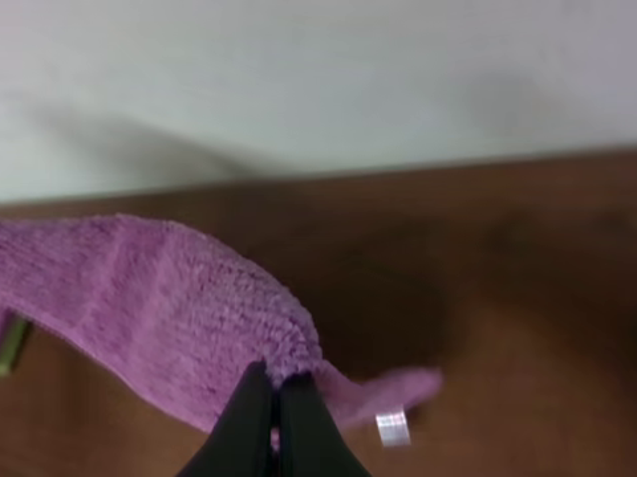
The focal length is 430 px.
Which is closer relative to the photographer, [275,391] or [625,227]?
[275,391]

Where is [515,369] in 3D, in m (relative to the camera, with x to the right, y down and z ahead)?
(0.151, 0.101, 0.349)

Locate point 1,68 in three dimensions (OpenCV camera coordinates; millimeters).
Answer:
(-331, -179, 415)

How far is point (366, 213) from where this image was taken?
0.450m

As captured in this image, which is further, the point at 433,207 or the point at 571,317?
the point at 433,207

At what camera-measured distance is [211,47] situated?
15.24 inches

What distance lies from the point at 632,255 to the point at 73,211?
61.0 centimetres

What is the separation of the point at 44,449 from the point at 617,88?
61.9 cm

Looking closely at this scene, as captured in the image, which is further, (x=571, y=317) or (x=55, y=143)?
(x=55, y=143)

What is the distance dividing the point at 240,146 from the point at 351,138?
124mm

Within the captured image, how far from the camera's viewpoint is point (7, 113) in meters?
0.464

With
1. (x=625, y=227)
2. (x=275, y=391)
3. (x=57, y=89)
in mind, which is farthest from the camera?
(x=57, y=89)

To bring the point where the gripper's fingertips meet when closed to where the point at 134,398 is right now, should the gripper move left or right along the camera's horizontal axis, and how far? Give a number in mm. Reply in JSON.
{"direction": "left", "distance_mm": 165}

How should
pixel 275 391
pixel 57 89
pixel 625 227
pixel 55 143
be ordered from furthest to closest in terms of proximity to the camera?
pixel 55 143 > pixel 57 89 > pixel 625 227 > pixel 275 391

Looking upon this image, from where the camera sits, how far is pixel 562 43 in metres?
0.371

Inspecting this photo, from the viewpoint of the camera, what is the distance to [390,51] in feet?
1.255

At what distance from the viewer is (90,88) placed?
0.429m

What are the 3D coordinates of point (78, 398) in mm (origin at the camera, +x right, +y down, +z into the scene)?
(-238, 160, 405)

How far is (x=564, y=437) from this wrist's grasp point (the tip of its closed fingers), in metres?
0.308

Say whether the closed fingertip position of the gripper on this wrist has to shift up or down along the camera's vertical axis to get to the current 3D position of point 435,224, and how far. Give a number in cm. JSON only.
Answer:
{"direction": "up", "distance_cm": 4.8}

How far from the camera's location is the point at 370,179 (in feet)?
1.551

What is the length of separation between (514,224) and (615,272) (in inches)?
3.27

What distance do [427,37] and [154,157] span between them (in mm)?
327

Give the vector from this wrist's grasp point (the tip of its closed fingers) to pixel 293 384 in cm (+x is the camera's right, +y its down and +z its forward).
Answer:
(0.6, -0.8, -1.5)

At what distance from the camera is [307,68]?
0.400m

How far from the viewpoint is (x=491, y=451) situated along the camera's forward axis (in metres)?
0.324

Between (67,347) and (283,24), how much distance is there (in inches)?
15.47
